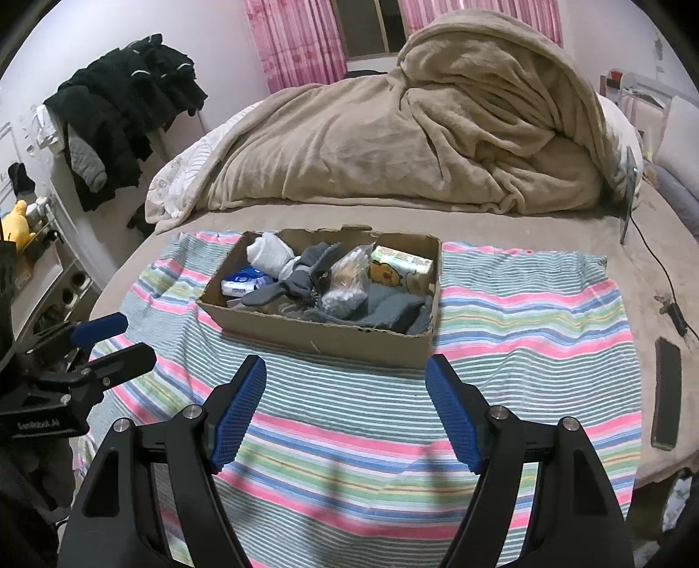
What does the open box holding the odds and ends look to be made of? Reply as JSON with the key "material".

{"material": "cardboard"}

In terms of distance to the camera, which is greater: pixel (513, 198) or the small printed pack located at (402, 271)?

pixel (513, 198)

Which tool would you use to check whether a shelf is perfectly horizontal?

A spirit level.

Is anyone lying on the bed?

No, nobody is.

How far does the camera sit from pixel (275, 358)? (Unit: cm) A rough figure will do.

about 28 cm

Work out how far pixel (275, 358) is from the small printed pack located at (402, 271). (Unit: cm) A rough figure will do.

about 16 cm

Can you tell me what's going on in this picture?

Black robot grippers with blue pads reach toward an open box of socks and small packs on a striped cloth, with a bed and a rumpled beige blanket behind.

